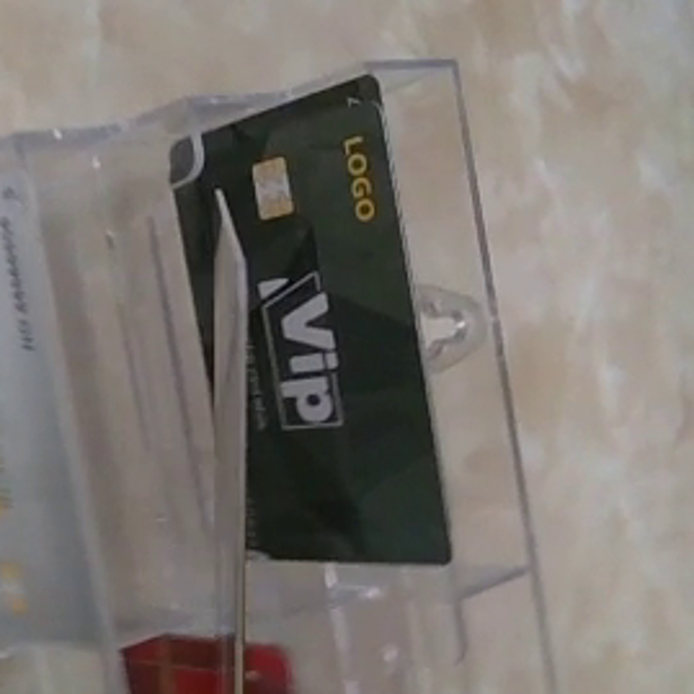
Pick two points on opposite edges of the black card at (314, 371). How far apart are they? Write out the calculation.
Physical span ~ 8.8 cm
Edges: (272, 108), (346, 561)
Apparent span = sqrt((346 - 272)**2 + (561 - 108)**2) = 459 px
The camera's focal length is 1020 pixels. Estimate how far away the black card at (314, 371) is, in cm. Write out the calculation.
Distance = focal length * physical span / apparent span = 1020 * 8.8 / 459 = 19.6 cm
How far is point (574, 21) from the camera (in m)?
0.379
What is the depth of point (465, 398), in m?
0.333
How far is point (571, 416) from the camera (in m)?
0.365
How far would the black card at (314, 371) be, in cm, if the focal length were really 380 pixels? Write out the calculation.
Distance = focal length * physical span / apparent span = 380 * 8.8 / 459 = 7.3 cm
